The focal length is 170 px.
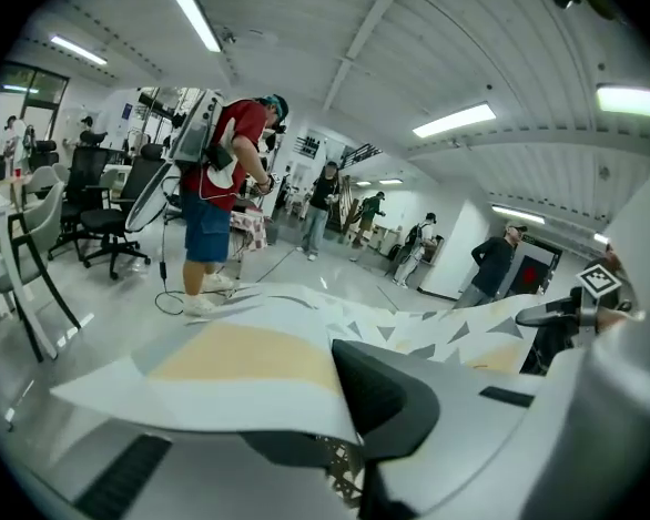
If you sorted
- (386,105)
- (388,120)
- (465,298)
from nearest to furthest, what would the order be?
(465,298) → (386,105) → (388,120)

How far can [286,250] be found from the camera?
9.920ft

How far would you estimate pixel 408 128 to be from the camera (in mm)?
2346

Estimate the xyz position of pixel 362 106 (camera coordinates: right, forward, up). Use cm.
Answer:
(64.8, 228.6, 272.2)

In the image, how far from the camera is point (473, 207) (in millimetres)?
2978

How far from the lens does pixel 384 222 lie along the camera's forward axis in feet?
17.835

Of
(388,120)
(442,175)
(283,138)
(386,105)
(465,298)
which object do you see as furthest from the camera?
(442,175)

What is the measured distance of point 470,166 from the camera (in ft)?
7.761

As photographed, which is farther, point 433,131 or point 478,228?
point 478,228

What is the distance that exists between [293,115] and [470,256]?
5.253 m

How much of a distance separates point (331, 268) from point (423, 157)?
2.977 m

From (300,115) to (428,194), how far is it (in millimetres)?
3721

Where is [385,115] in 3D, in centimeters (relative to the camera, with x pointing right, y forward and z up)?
(106.1, 228.9, 255.8)

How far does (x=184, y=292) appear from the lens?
1.193m

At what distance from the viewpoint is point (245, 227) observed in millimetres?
1422

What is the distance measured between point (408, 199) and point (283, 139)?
12.793 feet

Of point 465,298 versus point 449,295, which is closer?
point 465,298

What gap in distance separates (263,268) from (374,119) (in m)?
3.328

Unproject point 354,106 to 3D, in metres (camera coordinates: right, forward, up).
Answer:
(0.523, 2.359, 2.790)

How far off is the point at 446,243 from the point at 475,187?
1.488 meters

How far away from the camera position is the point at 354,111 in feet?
8.220

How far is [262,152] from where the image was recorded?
2.384 metres

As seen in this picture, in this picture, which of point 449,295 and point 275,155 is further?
point 449,295
